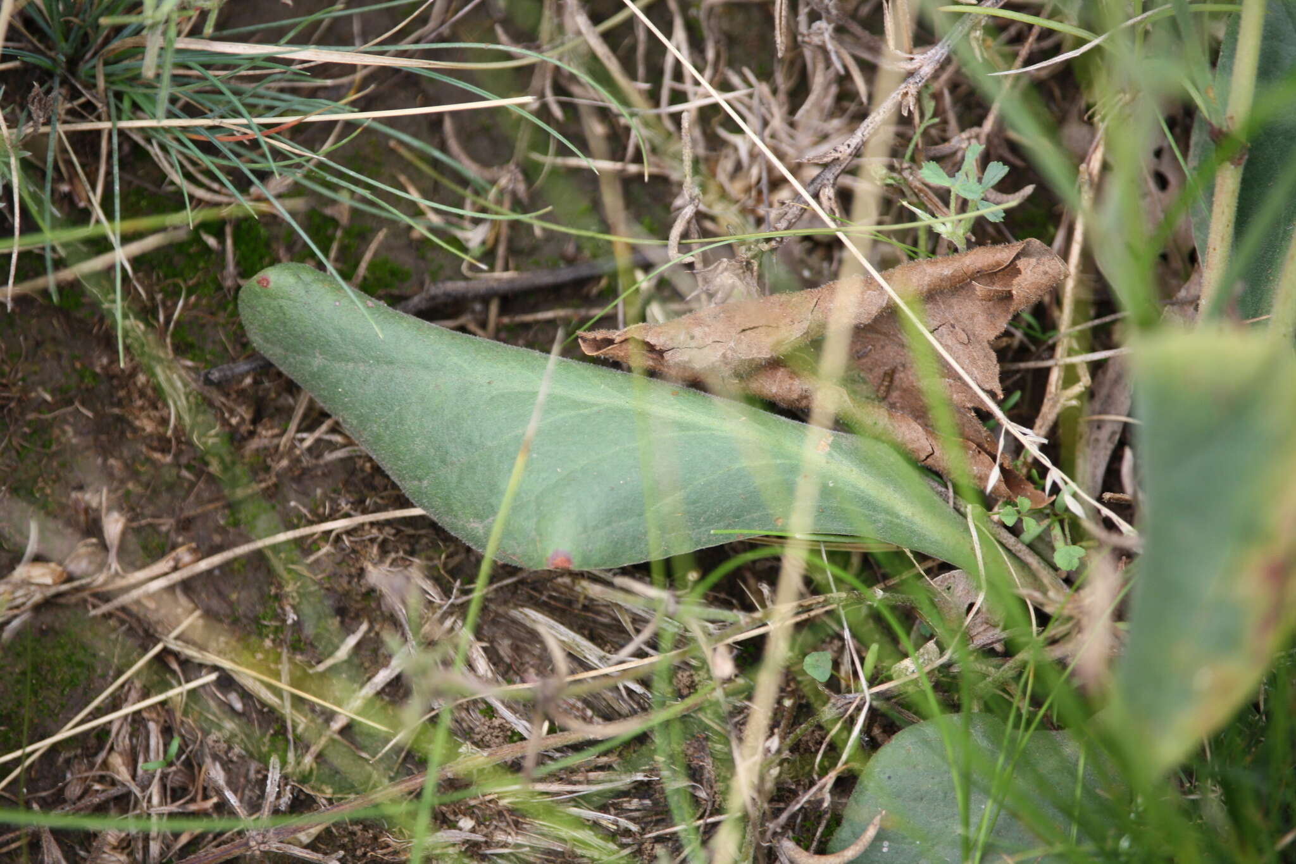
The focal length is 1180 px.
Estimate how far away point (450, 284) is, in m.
0.185
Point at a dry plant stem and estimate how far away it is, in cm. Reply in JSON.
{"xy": [286, 119], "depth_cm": 17.3}
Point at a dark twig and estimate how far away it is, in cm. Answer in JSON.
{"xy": [447, 295], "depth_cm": 18.5}
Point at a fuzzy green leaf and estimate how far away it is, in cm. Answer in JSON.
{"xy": [581, 440], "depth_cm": 16.1}
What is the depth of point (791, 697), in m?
0.171
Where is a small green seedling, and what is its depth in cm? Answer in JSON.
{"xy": [962, 190], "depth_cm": 16.9}
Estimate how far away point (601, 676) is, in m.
0.170
